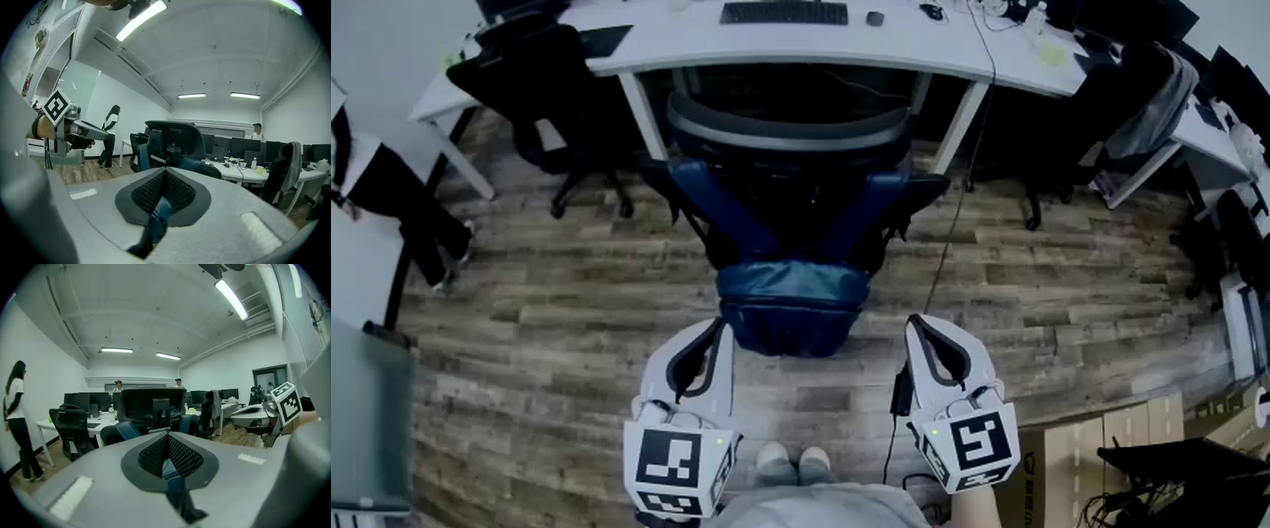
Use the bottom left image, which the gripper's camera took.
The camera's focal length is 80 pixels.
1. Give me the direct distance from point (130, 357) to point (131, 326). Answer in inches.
67.0 inches
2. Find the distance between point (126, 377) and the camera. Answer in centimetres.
347.7 centimetres
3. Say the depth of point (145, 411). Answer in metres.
0.323 metres
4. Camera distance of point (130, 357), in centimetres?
351.9 centimetres
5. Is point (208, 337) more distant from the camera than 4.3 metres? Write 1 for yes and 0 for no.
0
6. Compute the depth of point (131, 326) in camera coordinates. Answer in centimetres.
196.7 centimetres
